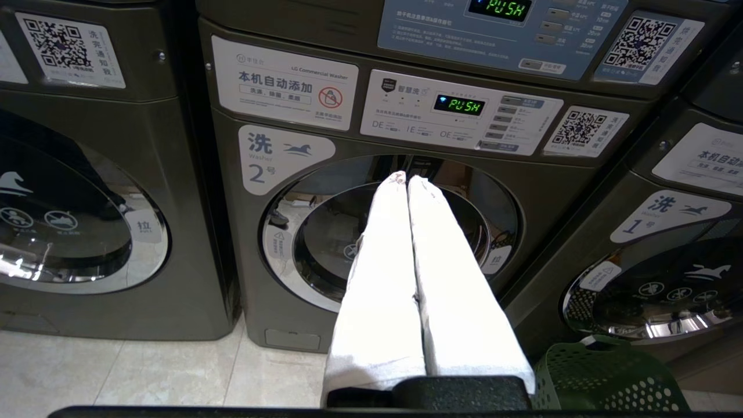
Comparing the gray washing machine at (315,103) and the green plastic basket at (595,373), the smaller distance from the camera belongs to the gray washing machine.
